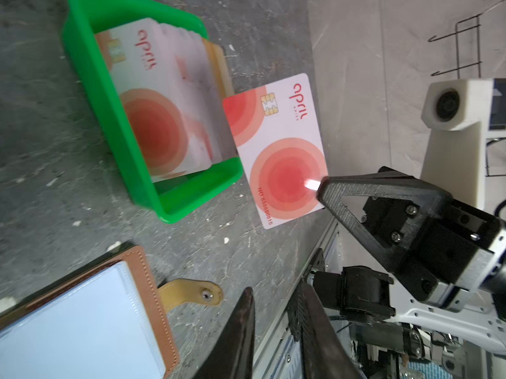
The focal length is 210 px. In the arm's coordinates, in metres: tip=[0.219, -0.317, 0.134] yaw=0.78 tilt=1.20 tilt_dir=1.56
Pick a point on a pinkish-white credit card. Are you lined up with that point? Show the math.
Pinkish-white credit card: pixel (271, 117)
Spot straight below the gripper: (131, 279)
Error right in the picture ≈ 0.012 m
Error up in the picture ≈ 0.093 m
Picture right, in the arm's axes = (cos(yaw), sin(yaw)) = (cos(0.78), sin(0.78)) = (0.711, 0.703)
Picture up, in the arm's axes = (-sin(yaw), cos(yaw)) = (-0.703, 0.711)
Move = error right × picture right + error up × picture up = 0.012 × (0.711, 0.703) + 0.093 × (-0.703, 0.711) = (-0.057, 0.075) m
Goal = tip + move = (0.219, -0.317) + (-0.057, 0.075) = (0.162, -0.242) m
Distance to move = √((-0.057)² + 0.075²) = 0.094 m
Lined up (within 0.02 m)? 0.094 ≥ 0.02, so no
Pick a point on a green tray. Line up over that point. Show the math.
Green tray: pixel (151, 195)
Spot straight below the gripper: (131, 279)
Error right in the picture ≈ -0.014 m (as if seen from straight overhead; perspective puts the point's pixel right of the landing spot)
Error up in the picture ≈ 0.050 m
Picture right, in the arm's axes = (cos(yaw), sin(yaw)) = (cos(0.78), sin(0.78)) = (0.711, 0.703)
Picture up, in the arm's axes = (-sin(yaw), cos(yaw)) = (-0.703, 0.711)
Move = error right × picture right + error up × picture up = -0.014 × (0.711, 0.703) + 0.050 × (-0.703, 0.711) = (-0.045, 0.026) m
Goal = tip + move = (0.219, -0.317) + (-0.045, 0.026) = (0.174, -0.291) m
Distance to move = √((-0.045)² + 0.026²) = 0.052 m
Lined up before moving (within 0.02 m)? 0.052 ≥ 0.02, so no
